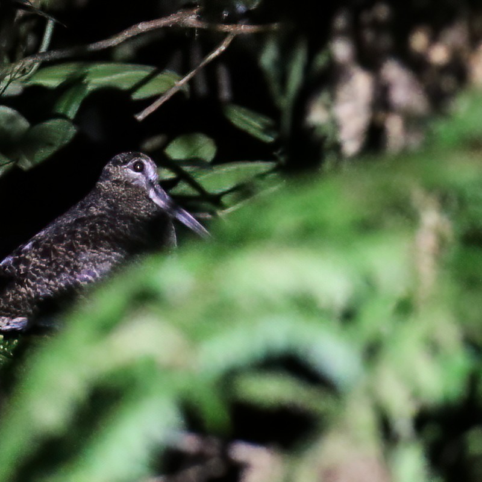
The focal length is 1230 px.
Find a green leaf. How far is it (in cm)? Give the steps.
Location: (108, 78)
Edges: (26, 79), (186, 87)
Size in pixels = sqrt((186 - 26)**2 + (87 - 79)**2) = 160 px
True size ~ 14.7 cm
Distance from the camera = focal length * true size / size in pixels = 1230 * 14.7 / 160 = 113.0 cm
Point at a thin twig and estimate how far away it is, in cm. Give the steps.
Location: (139, 29)
Edges: (22, 59), (273, 25)
Size in pixels = sqrt((273 - 22)**2 + (59 - 25)**2) = 253 px
True size ~ 22.3 cm
Distance from the camera = focal length * true size / size in pixels = 1230 * 22.3 / 253 = 108.4 cm
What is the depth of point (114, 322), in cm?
59.9
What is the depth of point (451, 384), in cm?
62.0
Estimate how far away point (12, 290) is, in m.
1.343
